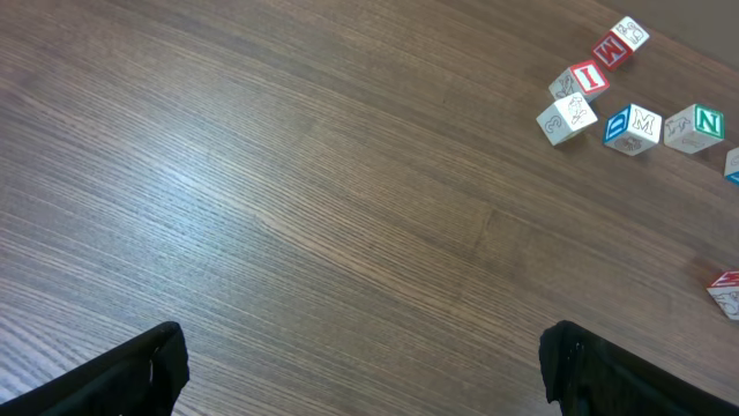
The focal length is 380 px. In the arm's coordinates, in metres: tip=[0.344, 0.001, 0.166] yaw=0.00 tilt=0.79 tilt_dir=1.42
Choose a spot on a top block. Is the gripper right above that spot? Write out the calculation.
Top block: pixel (627, 36)
Spot straight below the gripper: (330, 336)
Error right in the image ≈ 0.266 m
Error up in the image ≈ 0.269 m
Image right, in the arm's axes = (cos(yaw), sin(yaw)) = (cos(0.00), sin(0.00)) = (1.000, 0.000)
Image up, in the arm's axes = (-sin(yaw), cos(yaw)) = (0.000, 1.000)
Move = error right * image right + error up * image up = 0.266 * (1.000, 0.000) + 0.269 * (0.000, 1.000) = (0.266, 0.269) m
Goal = tip + move = (0.344, 0.001) + (0.266, 0.269) = (0.610, 0.270) m
Length of the move = sqrt(0.266^2 + 0.269^2) = 0.378 m
Lined up (within 0.02 m)? 0.378 >= 0.02, so no
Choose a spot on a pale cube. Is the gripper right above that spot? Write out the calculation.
Pale cube: pixel (568, 116)
Spot straight below the gripper: (330, 336)
Error right in the image ≈ 0.190 m
Error up in the image ≈ 0.176 m
Image right, in the arm's axes = (cos(yaw), sin(yaw)) = (cos(0.00), sin(0.00)) = (1.000, 0.000)
Image up, in the arm's axes = (-sin(yaw), cos(yaw)) = (0.000, 1.000)
Move = error right * image right + error up * image up = 0.190 * (1.000, 0.000) + 0.176 * (0.000, 1.000) = (0.190, 0.176) m
Goal = tip + move = (0.344, 0.001) + (0.190, 0.176) = (0.534, 0.177) m
Length of the move = sqrt(0.190^2 + 0.176^2) = 0.259 m
Lined up (within 0.02 m)? 0.259 >= 0.02, so no
